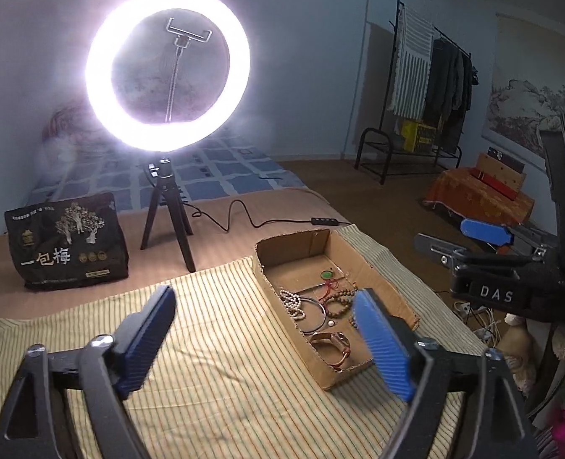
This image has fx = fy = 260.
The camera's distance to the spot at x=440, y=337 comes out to 0.4 m.
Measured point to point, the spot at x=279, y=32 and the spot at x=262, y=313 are 1.8 m apart.
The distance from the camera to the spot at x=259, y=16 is 1.3 m.
